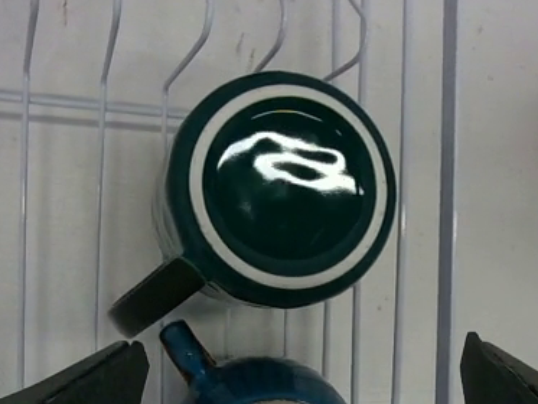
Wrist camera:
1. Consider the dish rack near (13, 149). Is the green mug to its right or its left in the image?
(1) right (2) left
(1)
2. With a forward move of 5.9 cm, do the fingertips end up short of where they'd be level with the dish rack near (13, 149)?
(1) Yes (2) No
(1)
